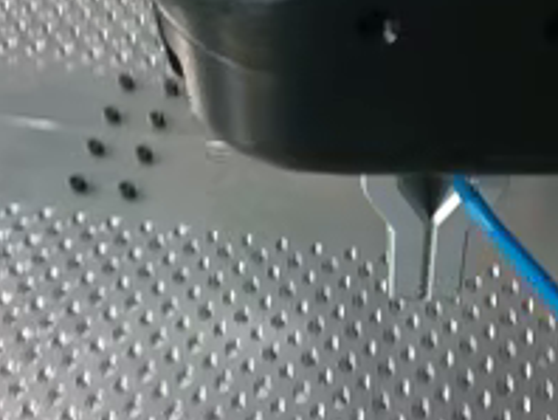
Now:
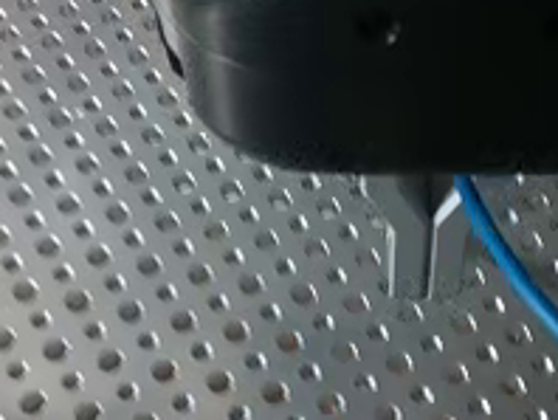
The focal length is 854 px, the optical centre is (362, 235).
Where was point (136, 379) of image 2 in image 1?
out of view
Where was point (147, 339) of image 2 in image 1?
out of view
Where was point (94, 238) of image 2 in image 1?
out of view
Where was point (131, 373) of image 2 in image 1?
out of view
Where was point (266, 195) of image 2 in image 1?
out of view
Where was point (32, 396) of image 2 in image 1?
out of view
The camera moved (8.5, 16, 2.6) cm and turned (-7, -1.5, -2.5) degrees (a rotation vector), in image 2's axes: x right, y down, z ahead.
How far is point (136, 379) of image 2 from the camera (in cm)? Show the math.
Same point in image 1: out of view, so can't triangulate
Estimated depth ≈ 30.1 cm
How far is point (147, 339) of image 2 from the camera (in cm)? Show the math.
Same point in image 1: out of view, so can't triangulate
Estimated depth ≈ 31.1 cm
